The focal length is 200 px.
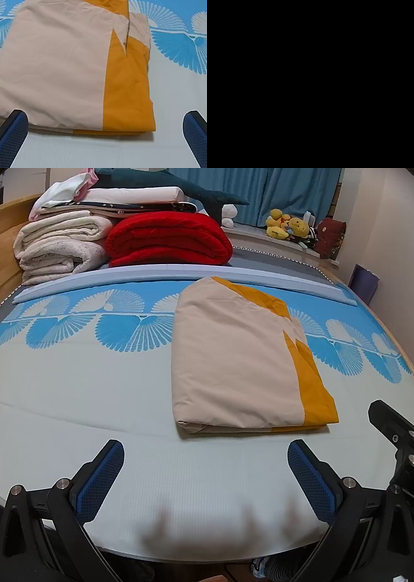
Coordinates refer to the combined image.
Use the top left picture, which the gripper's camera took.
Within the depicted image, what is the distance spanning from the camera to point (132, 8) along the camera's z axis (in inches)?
22.39

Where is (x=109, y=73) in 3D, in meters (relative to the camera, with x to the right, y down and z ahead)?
(0.008, -0.014, 0.274)

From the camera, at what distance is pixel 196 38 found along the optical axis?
499mm

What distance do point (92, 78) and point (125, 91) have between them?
0.048 metres

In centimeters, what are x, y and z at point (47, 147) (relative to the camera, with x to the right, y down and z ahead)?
(-8.9, 10.4, 29.7)

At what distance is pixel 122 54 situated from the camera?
0.974ft

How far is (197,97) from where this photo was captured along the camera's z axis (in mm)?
377

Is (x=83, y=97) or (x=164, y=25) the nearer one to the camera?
(x=83, y=97)

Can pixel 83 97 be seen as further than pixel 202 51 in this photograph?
No

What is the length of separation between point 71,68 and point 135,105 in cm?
10.4

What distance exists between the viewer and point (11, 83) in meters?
0.256

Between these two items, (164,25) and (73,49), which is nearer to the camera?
(73,49)

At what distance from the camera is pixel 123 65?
0.934 ft

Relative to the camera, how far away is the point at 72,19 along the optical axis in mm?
335

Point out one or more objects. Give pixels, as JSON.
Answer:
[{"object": "orange-yellow band", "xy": [125, 89]}]

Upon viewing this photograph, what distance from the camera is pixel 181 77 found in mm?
407

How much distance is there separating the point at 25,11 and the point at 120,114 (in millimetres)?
277

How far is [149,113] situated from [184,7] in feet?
1.683
